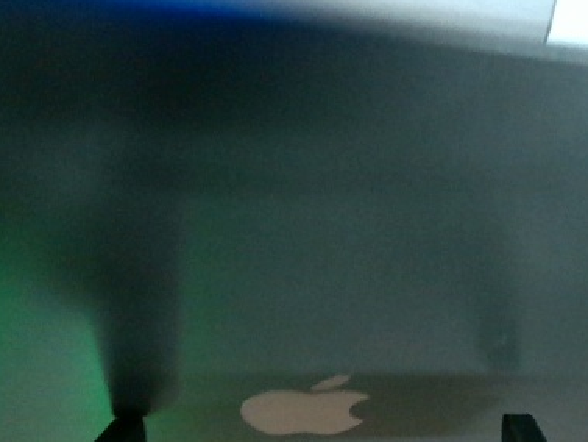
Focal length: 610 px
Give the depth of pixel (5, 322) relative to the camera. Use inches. Pixel (5, 322) lies at roughly 5.3 inches from the camera.
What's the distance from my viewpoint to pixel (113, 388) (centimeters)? The depth of pixel (113, 388) is 15.6 centimeters.
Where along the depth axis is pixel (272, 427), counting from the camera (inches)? Pixel (272, 427) is at a depth of 7.0 inches.
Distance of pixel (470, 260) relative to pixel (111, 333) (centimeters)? From pixel (111, 333) to pixel (470, 260) it is 8.0 centimeters.
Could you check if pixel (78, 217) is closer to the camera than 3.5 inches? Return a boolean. false
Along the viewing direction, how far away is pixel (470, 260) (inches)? The distance from the camera to pixel (470, 260) is 5.0 inches.
